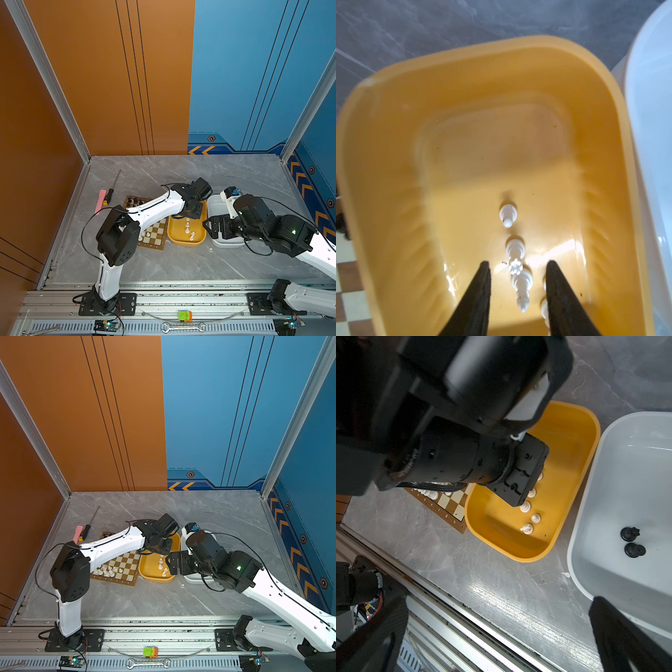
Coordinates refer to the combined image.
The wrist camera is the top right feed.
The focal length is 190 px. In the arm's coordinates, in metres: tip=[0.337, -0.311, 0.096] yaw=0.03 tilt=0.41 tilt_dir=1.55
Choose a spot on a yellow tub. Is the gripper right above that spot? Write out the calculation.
Yellow tub: pixel (349, 174)
Going straight down, the gripper lands at: (515, 222)
Error right in the image ≈ -0.094 m
Error up in the image ≈ 0.046 m
Image right, in the arm's axes = (cos(yaw), sin(yaw)) = (cos(0.03), sin(0.03)) = (1.000, 0.030)
Image up, in the arm's axes = (-sin(yaw), cos(yaw)) = (-0.030, 1.000)
Move = error right × image right + error up × image up = -0.094 × (1.000, 0.030) + 0.046 × (-0.030, 1.000) = (-0.095, 0.043) m
New position = tip + move = (0.337, -0.311) + (-0.095, 0.043) = (0.242, -0.268) m
Distance to move = √((-0.095)² + 0.043²) = 0.104 m
Lined up (within 0.02 m)? 0.104 ≥ 0.02, so no
